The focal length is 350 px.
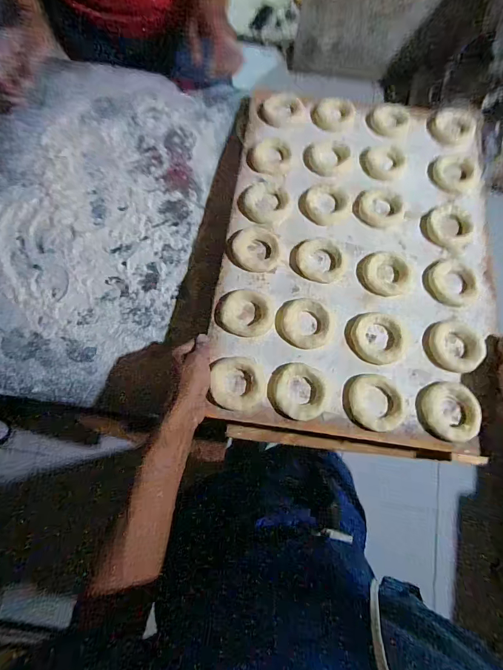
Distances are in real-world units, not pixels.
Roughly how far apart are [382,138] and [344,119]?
0.076 meters

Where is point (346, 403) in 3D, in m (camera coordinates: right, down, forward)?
(0.126, 0.092, 0.471)

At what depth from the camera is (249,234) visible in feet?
1.759

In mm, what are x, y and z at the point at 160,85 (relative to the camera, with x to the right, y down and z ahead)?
(-173, -477, 674)

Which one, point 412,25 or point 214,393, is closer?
point 214,393

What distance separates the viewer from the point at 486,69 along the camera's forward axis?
4.183 ft

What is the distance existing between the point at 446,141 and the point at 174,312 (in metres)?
0.569

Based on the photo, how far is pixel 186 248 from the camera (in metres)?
0.612

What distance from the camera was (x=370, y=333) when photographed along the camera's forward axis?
504 millimetres

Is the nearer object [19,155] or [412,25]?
[19,155]

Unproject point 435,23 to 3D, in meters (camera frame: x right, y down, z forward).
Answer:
(0.736, -1.248, 1.414)

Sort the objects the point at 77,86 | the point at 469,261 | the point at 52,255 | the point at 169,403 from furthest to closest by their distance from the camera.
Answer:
1. the point at 77,86
2. the point at 52,255
3. the point at 469,261
4. the point at 169,403

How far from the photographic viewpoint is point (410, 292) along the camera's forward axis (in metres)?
0.524

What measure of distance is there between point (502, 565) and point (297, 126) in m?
0.730

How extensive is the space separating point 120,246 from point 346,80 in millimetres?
1668

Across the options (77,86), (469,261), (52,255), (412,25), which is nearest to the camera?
(469,261)

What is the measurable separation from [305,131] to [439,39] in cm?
134.6

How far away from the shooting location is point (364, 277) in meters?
0.526

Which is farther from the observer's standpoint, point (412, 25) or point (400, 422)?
point (412, 25)

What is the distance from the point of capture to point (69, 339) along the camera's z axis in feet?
1.894

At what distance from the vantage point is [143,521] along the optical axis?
38.9 centimetres

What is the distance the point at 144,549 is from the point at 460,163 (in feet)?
2.394

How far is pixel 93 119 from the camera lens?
0.659m
